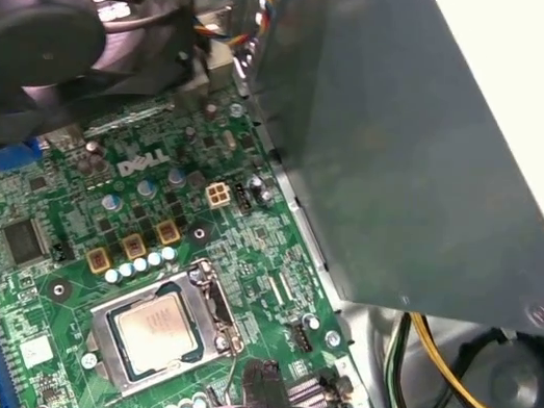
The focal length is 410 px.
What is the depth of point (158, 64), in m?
0.158
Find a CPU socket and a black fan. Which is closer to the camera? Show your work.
CPU socket: at (167, 328), depth ≈ 20.1 cm
Black fan: at (3, 68), depth ≈ 12.2 cm
Compare the depths: 12.2 < 20.1
Closer: black fan
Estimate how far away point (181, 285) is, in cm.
20.9
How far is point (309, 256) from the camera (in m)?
0.219
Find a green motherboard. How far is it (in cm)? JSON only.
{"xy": [170, 196], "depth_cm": 21.7}
